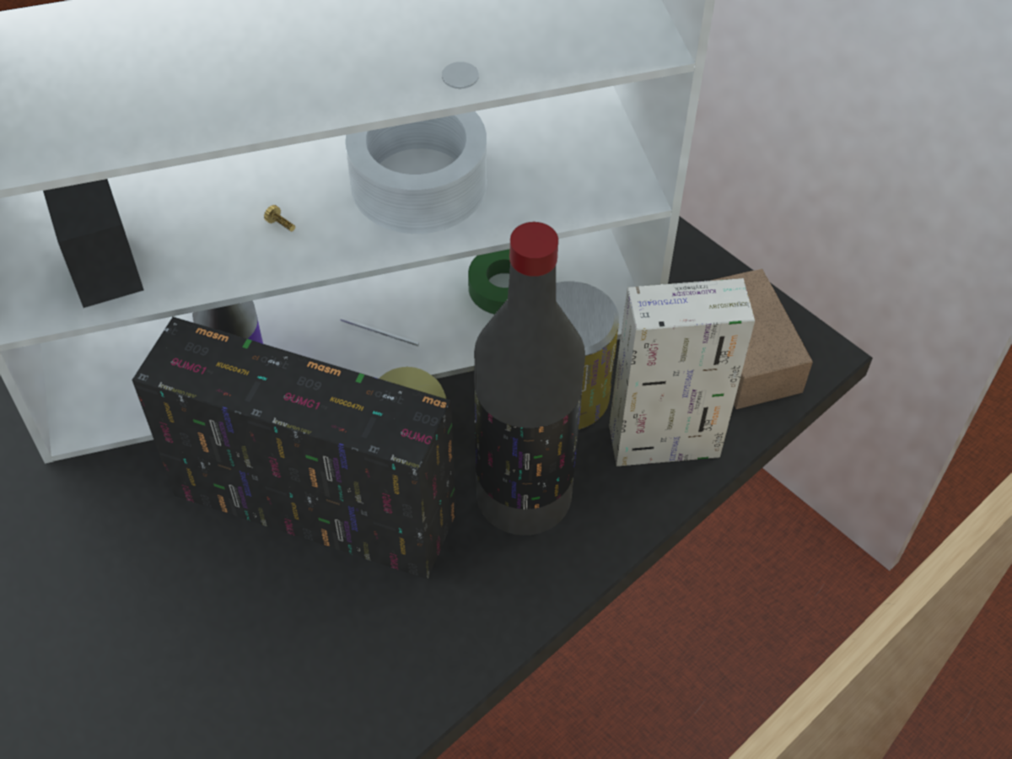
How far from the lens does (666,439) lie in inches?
41.79

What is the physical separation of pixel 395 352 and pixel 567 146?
0.226 metres

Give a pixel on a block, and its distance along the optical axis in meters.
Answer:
[93,241], 0.934 meters

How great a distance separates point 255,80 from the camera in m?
0.909

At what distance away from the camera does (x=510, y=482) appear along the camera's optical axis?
0.989 m

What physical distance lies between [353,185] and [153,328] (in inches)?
9.81

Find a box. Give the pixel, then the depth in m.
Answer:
(678, 369), 0.985 m

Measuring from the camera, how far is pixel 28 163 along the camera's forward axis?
0.862 m

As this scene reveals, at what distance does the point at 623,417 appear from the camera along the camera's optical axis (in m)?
1.029

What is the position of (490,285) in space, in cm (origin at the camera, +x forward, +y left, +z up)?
(116.2, 1.3, 8.1)

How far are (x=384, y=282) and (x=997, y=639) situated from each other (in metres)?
1.132

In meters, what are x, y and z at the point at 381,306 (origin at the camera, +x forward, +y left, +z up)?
(1.171, 0.108, 0.063)

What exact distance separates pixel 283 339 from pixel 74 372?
175 millimetres

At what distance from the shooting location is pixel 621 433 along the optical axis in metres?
1.047

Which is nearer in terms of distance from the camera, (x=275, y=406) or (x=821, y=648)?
(x=275, y=406)

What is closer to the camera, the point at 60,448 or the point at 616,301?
the point at 60,448

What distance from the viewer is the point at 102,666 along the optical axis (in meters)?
0.981

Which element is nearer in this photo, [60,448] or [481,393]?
[481,393]

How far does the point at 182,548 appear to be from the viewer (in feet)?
3.408
